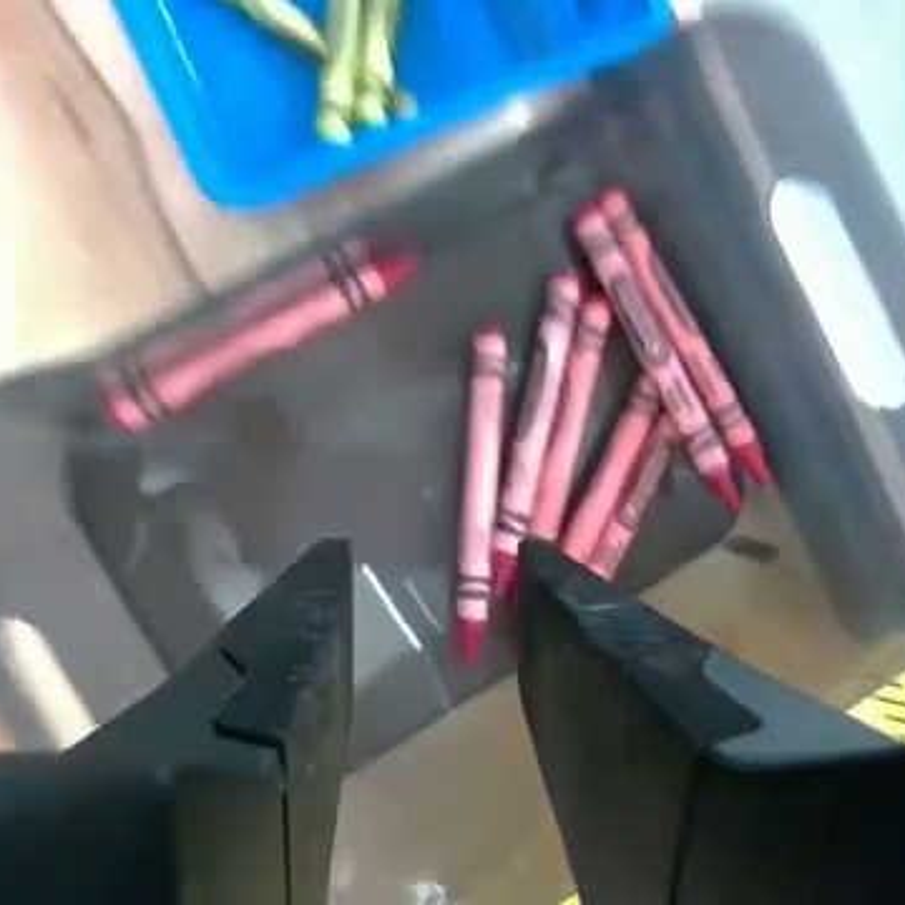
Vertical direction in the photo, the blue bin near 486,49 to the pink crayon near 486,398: down.
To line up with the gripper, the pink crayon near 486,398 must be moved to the left in this image.
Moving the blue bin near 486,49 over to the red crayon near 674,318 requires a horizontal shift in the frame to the right.
